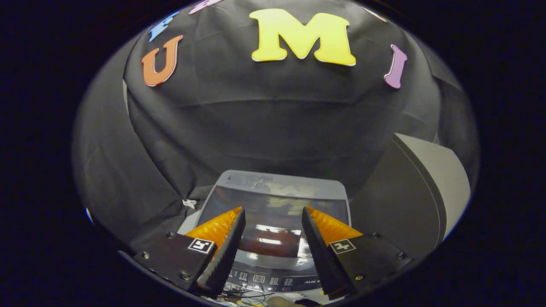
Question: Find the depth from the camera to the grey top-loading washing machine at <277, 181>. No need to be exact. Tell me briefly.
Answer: I'd estimate 31 cm.

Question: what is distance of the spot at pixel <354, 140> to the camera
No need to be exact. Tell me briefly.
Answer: About 59 cm from the camera.

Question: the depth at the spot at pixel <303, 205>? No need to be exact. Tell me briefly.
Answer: It's 27 cm away.

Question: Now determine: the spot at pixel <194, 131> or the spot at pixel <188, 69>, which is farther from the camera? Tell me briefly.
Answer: Probably the spot at pixel <194, 131>.

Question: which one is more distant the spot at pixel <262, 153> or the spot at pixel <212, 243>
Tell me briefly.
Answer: the spot at pixel <262, 153>

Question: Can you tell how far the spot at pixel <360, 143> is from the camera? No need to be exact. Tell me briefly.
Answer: Roughly 60 cm from the viewpoint.

